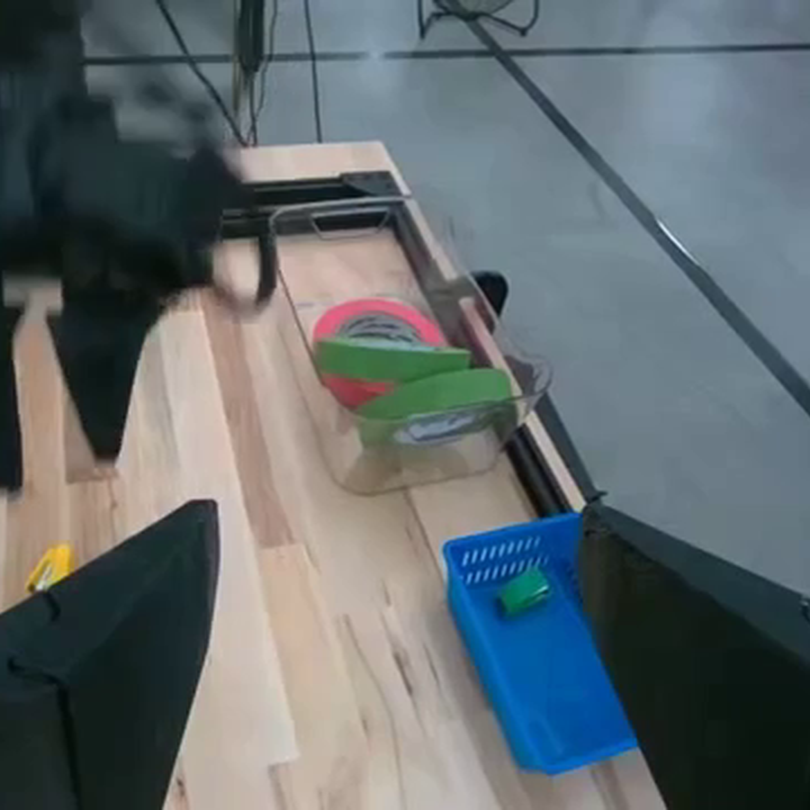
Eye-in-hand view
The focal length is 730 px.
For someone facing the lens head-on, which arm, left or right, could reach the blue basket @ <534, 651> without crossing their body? left
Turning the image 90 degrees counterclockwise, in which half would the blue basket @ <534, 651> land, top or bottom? top
